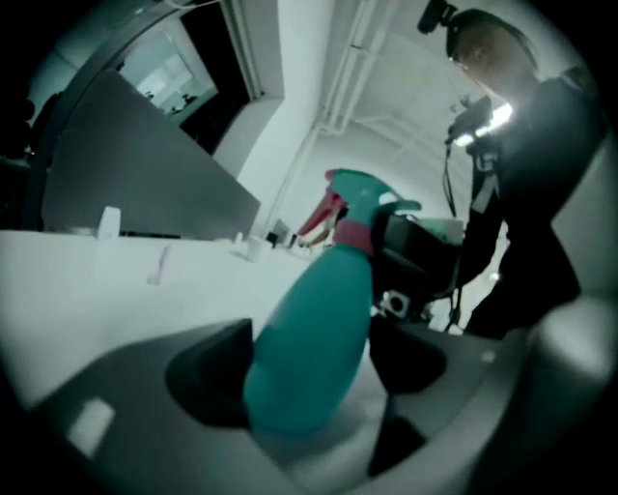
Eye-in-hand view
Query: Say the depth of point (361, 275).
Result: roughly 0.08 m
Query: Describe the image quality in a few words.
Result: Soft, slightly blurry fisheye view with dark corners.
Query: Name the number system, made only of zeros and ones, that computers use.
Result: Binary
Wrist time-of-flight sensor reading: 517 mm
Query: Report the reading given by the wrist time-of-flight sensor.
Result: 517 mm
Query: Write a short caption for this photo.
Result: Gripper with a spray bottle near a white surface
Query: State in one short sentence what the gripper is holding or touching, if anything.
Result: The gripper is holding a teal spray bottle between its dark fingers.
Query: What is the depth value of the spray bottle at (314, 338)?
Result: roughly 0.06 m
Query: Next: point (261, 217) or point (300, 309), which is closer to the camera?
Result: point (300, 309)
